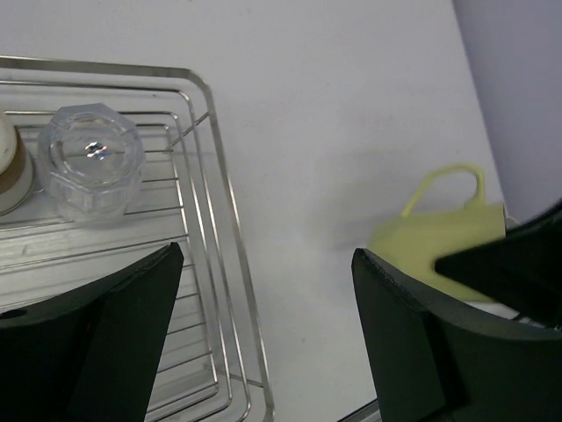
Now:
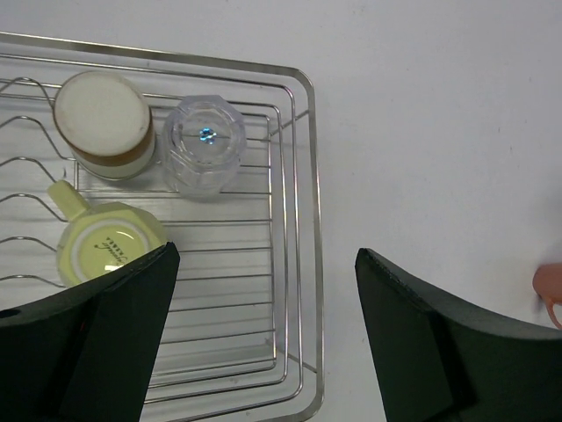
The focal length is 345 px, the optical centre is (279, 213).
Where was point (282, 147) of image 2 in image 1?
[186, 156]
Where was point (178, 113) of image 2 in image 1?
[54, 129]
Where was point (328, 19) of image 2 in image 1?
[215, 20]
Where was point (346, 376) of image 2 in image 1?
[293, 380]
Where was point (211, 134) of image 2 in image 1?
[100, 149]
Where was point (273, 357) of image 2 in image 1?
[214, 381]
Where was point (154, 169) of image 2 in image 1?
[37, 199]
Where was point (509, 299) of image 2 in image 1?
hidden
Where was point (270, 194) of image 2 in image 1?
[181, 208]
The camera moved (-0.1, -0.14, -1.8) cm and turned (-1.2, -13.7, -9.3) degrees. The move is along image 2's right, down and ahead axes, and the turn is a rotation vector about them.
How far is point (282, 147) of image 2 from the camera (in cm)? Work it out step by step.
Match in image 1: (186, 156)
Lens distortion: small
Without the rotation = (186, 156) rotated by (1.2, 13.7, 9.3) degrees = (281, 143)
Disparity in y = 143 - 147 = -4 px, too small to triangulate
Depth ~ 40.1 cm
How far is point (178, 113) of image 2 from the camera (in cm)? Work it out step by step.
Match in image 1: (54, 129)
Lens distortion: small
Without the rotation = (54, 129) rotated by (1.2, 13.7, 9.3) degrees = (171, 105)
Disparity in y = 105 - 113 = -8 px, too small to triangulate
Depth ~ 27.0 cm
